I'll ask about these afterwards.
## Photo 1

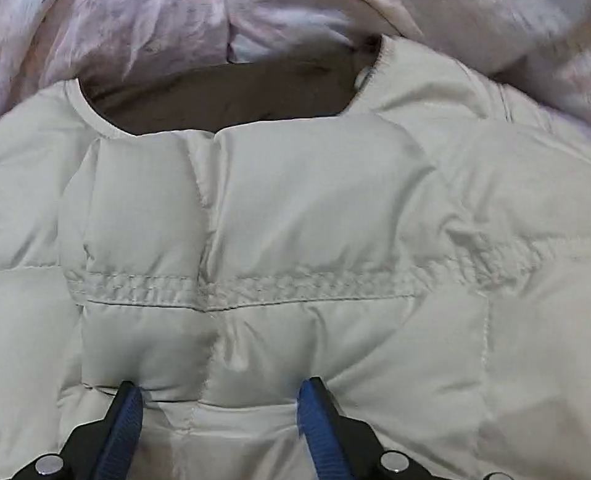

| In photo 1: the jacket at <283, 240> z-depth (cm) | 12 |
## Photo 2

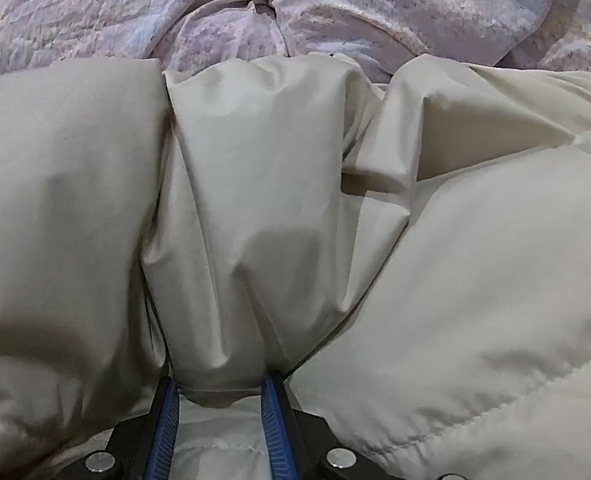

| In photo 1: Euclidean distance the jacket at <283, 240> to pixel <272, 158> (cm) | 3 |
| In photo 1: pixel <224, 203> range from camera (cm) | 12 |
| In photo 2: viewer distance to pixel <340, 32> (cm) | 30 |
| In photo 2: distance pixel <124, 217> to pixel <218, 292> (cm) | 3 |
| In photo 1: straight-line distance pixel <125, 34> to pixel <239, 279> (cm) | 20 |
